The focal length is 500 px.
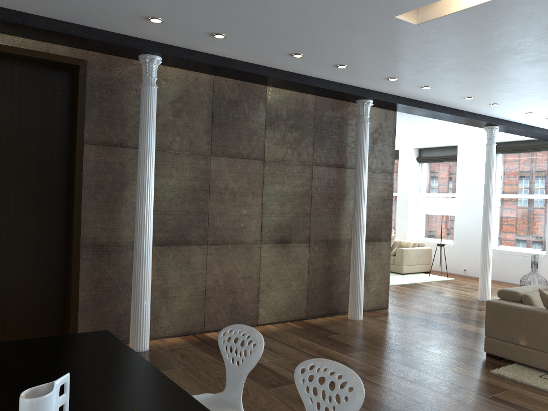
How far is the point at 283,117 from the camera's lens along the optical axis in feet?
20.3

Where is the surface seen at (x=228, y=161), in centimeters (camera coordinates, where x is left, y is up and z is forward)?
(52, 50, 576)

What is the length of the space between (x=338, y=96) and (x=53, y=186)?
3.55 metres

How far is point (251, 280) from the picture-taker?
599cm

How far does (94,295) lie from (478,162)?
29.4 feet

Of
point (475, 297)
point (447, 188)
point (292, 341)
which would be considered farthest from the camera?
point (447, 188)

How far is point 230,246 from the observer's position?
19.1ft

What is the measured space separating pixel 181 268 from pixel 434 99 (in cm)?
410

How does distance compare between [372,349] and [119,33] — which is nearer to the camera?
[119,33]

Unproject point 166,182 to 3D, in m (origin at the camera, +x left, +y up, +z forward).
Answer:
(1.14, 0.25, 5.34)

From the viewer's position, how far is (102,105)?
4937mm

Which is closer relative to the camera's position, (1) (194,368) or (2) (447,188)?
(1) (194,368)

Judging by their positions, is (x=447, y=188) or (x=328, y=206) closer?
(x=328, y=206)

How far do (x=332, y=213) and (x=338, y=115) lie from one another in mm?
1316

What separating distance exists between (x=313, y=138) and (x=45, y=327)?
148 inches

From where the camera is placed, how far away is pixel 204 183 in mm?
5593

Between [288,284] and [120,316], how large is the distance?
213 centimetres

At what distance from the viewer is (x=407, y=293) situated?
8.77m

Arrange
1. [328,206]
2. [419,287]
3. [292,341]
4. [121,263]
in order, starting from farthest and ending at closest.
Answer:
[419,287] > [328,206] > [292,341] > [121,263]

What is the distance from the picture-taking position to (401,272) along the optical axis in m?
10.9

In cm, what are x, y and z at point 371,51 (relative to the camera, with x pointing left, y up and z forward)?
(-94, 148, 480)

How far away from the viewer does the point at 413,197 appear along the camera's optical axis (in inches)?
502

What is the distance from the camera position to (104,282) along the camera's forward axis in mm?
4999
